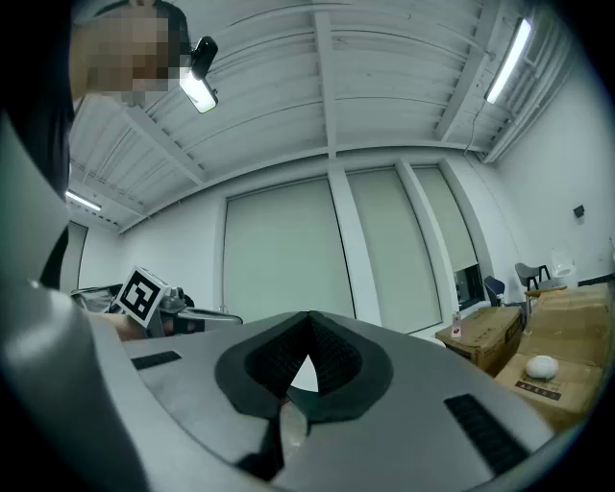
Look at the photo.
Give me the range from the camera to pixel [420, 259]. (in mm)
1479mm.
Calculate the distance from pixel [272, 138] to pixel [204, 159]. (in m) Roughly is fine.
1.05m.
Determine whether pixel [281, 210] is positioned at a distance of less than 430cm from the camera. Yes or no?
Yes.
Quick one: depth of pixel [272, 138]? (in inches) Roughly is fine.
63in.
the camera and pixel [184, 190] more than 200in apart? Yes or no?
No.
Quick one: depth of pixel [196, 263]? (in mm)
1705mm.
